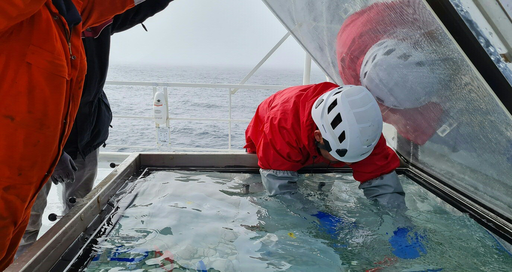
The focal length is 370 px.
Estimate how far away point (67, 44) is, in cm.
85.5
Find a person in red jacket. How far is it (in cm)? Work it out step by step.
Position in the image: (324, 139)
Endpoints: (252, 119), (398, 159)
Apparent size = √((398 - 252)² + (159 - 119)²) = 151 px
True size ≈ 56.0 cm
Depth = focal length · true size / apparent size = 370 · 56.0 / 151 = 137.2 cm
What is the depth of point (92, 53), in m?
1.29
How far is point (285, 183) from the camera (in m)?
1.35
